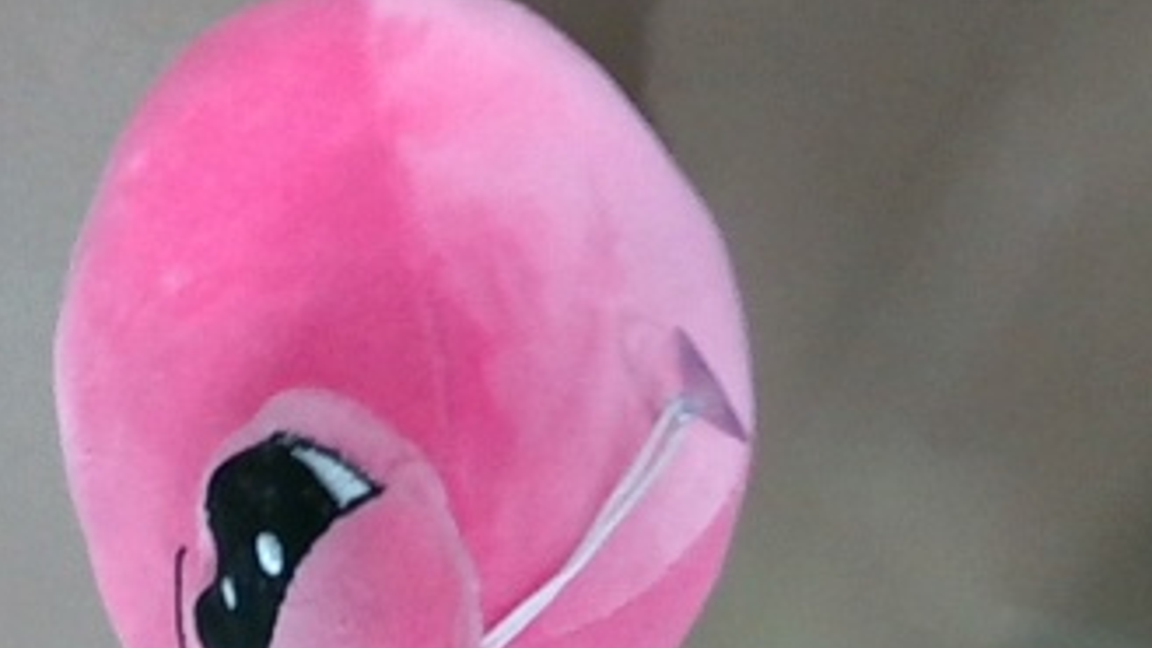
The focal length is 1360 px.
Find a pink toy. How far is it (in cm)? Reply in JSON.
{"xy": [397, 313], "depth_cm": 22.6}
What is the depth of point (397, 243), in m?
0.230
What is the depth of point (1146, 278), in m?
0.686
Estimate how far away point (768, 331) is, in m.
0.709
